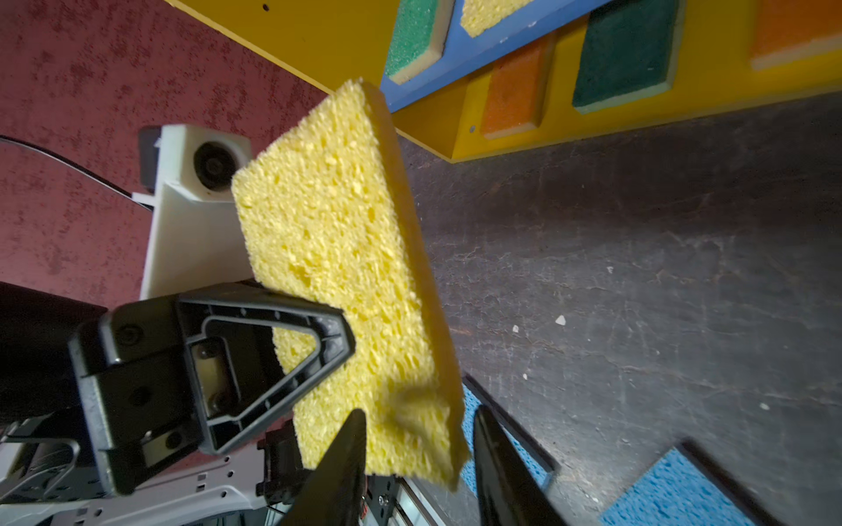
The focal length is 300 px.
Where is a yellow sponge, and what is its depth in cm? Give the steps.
Position in the image: (326, 207)
Opposite edges: (303, 119), (396, 473)
Span in the image = √((396 - 303)² + (473 - 119)²) = 366 px
Actual span ≈ 11.7 cm
Distance from the camera = focal length × actual span / span in the image = 300 × 11.7 / 366 = 9.6 cm
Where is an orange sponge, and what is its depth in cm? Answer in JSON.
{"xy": [513, 110], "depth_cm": 32.6}
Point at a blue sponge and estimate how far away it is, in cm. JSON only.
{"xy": [673, 497], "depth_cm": 18.4}
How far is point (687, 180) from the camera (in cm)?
22.0
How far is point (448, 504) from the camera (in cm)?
33.2
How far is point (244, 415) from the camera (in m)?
0.12
